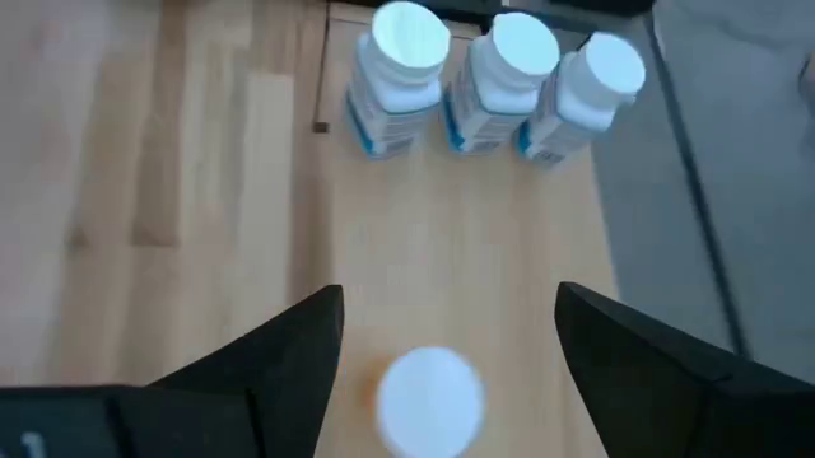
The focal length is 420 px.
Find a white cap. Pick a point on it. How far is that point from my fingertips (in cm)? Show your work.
Where the fingertips would meet: pixel (451, 302), depth: about 10.9 cm
White cap: pixel (431, 392), depth: about 16.7 cm
Forward = object depth - fingertip depth = 16.7 - 10.9 = 5.8 cm
Right of the fingertips: about -0.2 cm
Down from the fingertips: about 4.7 cm
Total distance = sqrt(forward^2 + right^2 + down^2) = sqrt(5.8^2 + (-0.2)^2 + 4.7^2) = 7.5 cm
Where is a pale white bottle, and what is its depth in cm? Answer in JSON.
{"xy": [595, 83], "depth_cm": 22.7}
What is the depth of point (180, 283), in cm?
34.8
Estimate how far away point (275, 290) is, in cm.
36.8
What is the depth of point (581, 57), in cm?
23.0
